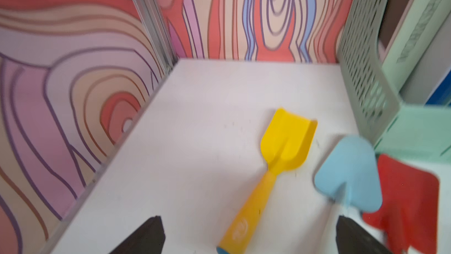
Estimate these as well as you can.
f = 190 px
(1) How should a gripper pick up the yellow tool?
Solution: Grip it around the handle.
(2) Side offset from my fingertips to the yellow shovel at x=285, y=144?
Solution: right by 56 mm
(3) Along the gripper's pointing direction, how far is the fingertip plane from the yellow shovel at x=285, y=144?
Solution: 168 mm
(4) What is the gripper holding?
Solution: Nothing visible; the yellow tool lies ahead of it.
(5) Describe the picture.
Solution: Yellow, light blue and red shovel-like tools lie on a white surface beside a pale green basket, with wavy, colorful patterned panels around it.
